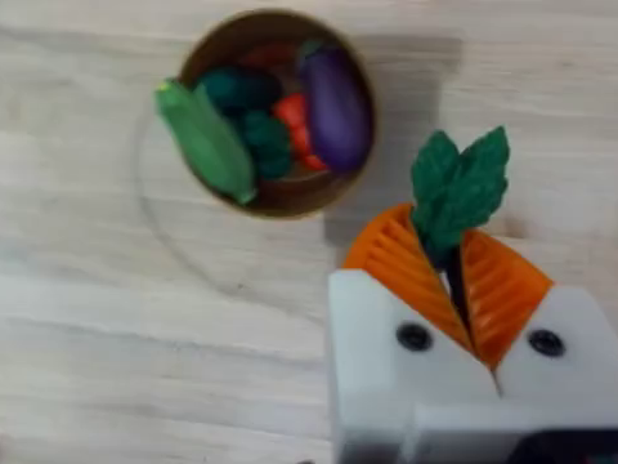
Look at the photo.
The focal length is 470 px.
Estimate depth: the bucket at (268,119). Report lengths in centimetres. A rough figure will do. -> about 36 centimetres
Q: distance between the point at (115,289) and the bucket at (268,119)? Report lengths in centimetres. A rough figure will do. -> about 23 centimetres
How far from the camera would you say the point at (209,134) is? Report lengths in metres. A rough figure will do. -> about 0.31 metres
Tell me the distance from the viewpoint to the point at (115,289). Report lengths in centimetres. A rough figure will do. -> about 45 centimetres
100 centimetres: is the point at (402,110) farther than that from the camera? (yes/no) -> no
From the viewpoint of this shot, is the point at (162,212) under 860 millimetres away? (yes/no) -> yes
